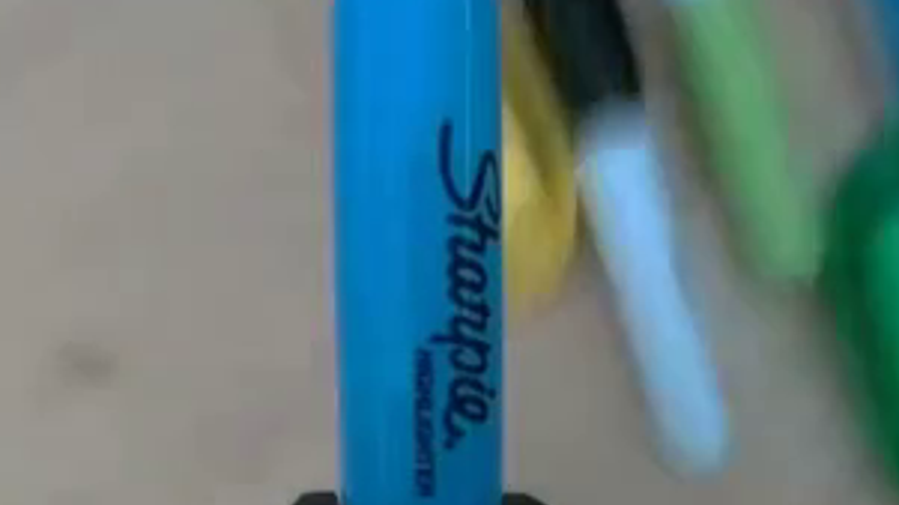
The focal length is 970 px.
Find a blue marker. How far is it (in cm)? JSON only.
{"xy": [419, 264], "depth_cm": 8.6}
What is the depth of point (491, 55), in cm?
8.8
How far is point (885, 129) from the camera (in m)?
0.140
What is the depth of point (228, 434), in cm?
15.8
